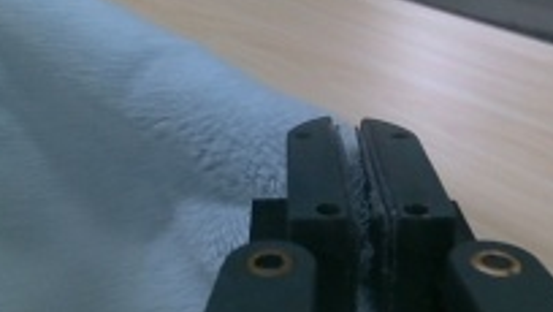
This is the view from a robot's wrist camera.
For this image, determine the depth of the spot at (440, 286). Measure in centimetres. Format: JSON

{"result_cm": 7.5}

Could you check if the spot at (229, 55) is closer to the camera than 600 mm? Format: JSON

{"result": true}

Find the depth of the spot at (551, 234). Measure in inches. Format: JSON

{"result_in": 11.3}

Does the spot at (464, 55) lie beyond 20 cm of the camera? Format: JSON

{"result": true}

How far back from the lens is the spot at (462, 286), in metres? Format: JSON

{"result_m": 0.066}

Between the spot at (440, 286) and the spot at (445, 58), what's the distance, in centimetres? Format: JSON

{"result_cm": 35.8}

